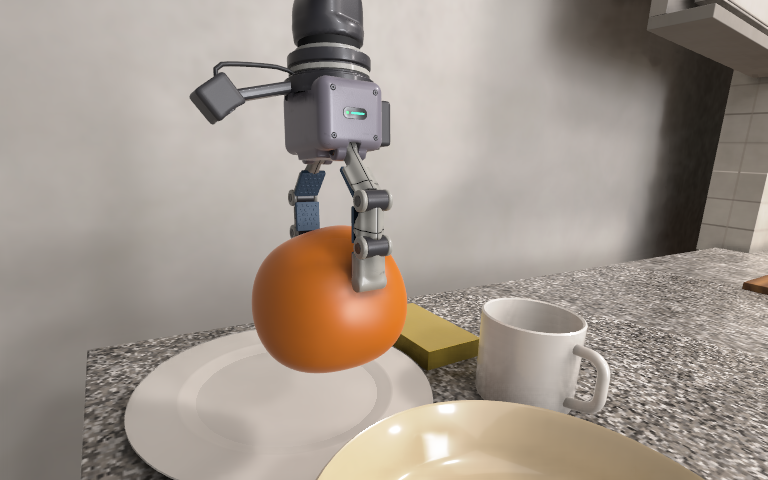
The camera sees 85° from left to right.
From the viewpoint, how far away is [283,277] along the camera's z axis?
11.80 inches

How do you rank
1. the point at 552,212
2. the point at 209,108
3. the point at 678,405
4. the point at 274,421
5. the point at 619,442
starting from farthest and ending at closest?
the point at 552,212, the point at 678,405, the point at 274,421, the point at 619,442, the point at 209,108

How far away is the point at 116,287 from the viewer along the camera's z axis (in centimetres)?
76.5

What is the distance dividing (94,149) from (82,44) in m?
0.164

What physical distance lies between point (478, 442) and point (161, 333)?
0.709m

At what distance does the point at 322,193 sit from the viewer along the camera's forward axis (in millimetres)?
954

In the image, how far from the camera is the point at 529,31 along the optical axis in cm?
121.3

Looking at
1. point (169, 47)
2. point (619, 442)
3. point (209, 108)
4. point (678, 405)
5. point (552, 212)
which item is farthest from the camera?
point (552, 212)

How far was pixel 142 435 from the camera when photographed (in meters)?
0.352

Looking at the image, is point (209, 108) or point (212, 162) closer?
point (209, 108)

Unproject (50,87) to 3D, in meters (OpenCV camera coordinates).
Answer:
(-0.523, -0.239, 0.661)

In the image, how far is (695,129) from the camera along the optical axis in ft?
6.261

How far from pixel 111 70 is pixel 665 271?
1.330m

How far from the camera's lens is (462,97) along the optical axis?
1124mm

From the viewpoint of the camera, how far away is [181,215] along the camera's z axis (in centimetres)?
80.1

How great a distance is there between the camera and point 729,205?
5.021 ft

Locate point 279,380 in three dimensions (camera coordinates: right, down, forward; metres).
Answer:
(-0.115, 0.154, 0.463)

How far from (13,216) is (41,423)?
368 millimetres

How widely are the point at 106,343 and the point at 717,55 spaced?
1698 mm

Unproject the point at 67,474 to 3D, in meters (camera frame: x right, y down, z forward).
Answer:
(-0.586, 0.434, 0.780)

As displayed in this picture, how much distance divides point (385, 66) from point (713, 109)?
1.840 metres

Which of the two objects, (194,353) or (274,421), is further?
(194,353)

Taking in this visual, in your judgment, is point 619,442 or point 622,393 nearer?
point 619,442
